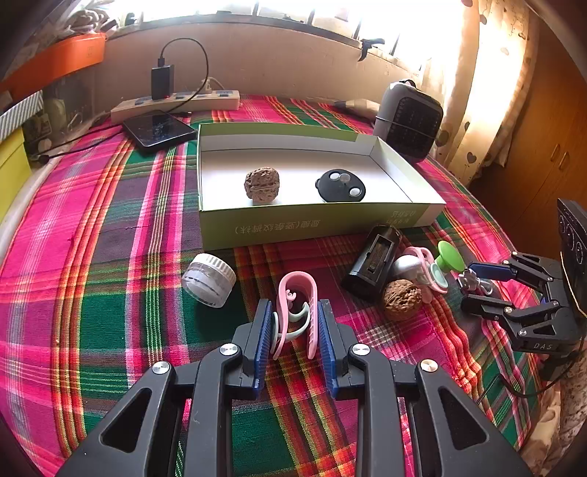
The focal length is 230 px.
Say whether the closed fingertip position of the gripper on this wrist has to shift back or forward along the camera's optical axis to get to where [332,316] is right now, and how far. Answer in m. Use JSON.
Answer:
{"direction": "back", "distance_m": 0.027}

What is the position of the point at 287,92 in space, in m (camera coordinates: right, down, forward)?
(-0.015, -0.409, 0.490)

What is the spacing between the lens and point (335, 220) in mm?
162

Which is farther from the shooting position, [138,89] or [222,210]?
[138,89]

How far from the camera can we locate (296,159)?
0.813 feet

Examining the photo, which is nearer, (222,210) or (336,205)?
(222,210)

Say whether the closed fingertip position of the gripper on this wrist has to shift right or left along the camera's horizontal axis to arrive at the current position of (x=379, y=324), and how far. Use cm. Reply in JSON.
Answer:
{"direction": "right", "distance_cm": 5.7}

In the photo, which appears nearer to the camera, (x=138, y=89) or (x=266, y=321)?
(x=266, y=321)

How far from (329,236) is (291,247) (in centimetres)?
3.5

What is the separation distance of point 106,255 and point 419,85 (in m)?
0.742

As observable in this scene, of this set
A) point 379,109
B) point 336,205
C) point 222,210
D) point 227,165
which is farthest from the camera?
point 379,109

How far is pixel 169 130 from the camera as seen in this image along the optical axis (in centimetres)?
23.7

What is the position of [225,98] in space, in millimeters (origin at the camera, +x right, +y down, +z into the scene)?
(-121, -268, 325)

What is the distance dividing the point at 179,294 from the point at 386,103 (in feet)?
1.202

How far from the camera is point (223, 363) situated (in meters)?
0.070

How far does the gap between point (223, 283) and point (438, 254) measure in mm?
206

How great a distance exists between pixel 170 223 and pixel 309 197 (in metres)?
0.124

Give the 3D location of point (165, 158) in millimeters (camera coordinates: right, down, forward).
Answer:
(-142, -100, 206)

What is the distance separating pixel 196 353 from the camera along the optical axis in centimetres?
10.3

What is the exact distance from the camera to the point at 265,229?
0.146 meters

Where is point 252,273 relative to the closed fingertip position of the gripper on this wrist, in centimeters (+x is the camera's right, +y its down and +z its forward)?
(-2.6, -1.9, 1.2)

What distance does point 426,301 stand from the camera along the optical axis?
0.509 ft

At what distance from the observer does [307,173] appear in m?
0.232

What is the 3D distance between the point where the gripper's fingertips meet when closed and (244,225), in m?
0.058

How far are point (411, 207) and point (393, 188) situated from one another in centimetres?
9.0

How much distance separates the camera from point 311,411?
0.095 m

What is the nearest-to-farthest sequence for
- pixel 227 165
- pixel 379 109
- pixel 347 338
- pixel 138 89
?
pixel 347 338 → pixel 227 165 → pixel 379 109 → pixel 138 89
